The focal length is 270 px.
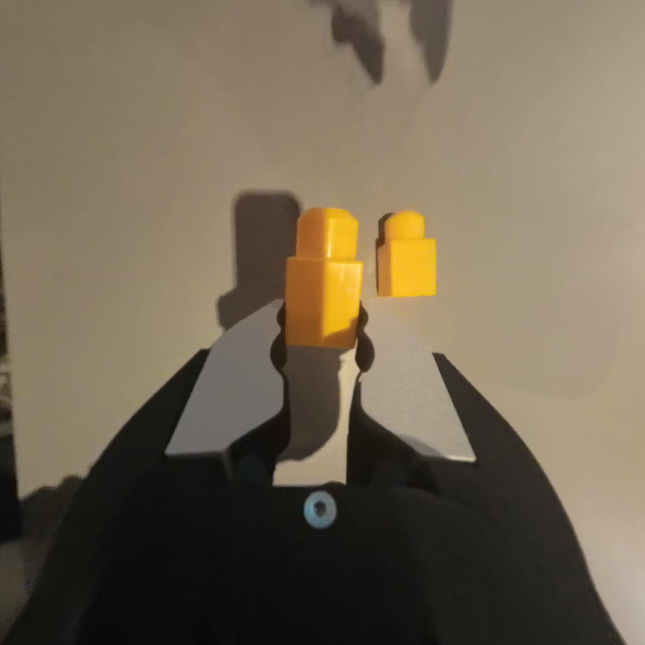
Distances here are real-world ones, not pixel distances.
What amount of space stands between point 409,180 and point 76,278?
0.251m

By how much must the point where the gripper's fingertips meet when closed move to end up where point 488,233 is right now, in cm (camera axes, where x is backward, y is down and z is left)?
(-7.3, -6.2, -13.3)

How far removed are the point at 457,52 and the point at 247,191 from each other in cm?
18.8

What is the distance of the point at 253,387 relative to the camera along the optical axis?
0.258 ft

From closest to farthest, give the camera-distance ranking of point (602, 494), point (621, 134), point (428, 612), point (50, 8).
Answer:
point (428, 612)
point (50, 8)
point (621, 134)
point (602, 494)

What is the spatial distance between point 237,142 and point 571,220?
270mm

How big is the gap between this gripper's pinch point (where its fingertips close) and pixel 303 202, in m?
0.099

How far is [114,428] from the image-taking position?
0.660 feet

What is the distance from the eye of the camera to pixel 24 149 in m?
0.179

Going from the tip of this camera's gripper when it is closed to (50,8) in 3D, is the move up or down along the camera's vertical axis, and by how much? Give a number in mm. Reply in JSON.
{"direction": "up", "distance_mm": 193}

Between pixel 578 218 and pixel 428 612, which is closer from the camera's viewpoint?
pixel 428 612

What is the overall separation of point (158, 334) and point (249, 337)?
0.449 ft

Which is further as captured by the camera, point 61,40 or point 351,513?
point 61,40

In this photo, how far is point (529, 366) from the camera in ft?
0.757

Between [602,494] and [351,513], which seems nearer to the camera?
[351,513]

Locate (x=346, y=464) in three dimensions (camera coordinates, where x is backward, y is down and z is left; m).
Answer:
(-0.222, 0.116, -0.019)

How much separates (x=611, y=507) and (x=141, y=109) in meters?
0.510

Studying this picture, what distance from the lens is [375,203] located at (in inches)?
8.11

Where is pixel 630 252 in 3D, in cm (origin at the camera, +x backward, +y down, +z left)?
(-23.0, -5.9, -26.2)

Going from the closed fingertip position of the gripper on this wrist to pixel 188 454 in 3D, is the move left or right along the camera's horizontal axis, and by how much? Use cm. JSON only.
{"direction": "left", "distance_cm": 3.1}

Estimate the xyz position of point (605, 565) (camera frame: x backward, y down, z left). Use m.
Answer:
(-0.259, 0.233, -0.271)

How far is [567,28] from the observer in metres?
0.208

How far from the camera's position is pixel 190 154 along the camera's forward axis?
190 millimetres

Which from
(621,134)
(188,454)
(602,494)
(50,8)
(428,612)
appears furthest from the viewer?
(602,494)

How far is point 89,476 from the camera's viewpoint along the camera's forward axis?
0.189 ft

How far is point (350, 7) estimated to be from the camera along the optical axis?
0.631ft

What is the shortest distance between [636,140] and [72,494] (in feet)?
1.720
